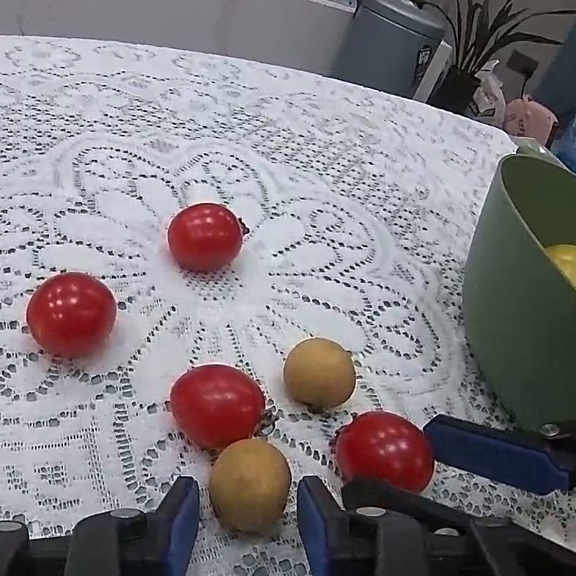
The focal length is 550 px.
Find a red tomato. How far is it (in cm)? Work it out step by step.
Pixel: (69, 309)
Edges: (45, 349), (96, 278)
Size in the image = √((96 - 45)² + (349 - 278)²) = 87 px
True size ≈ 3.0 cm
Depth = focal length × true size / size in the image = 550 × 3.0 / 87 = 19.0 cm
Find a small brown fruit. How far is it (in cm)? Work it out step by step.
Pixel: (318, 368)
Edges: (283, 374), (355, 374)
Size in the image = 355 - 283 = 72 px
True size ≈ 2.7 cm
Depth = focal length × true size / size in the image = 550 × 2.7 / 72 = 20.6 cm
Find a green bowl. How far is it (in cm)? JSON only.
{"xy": [549, 355], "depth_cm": 19.0}
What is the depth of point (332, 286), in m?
0.260
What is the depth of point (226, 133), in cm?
33.6
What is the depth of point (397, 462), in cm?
17.4
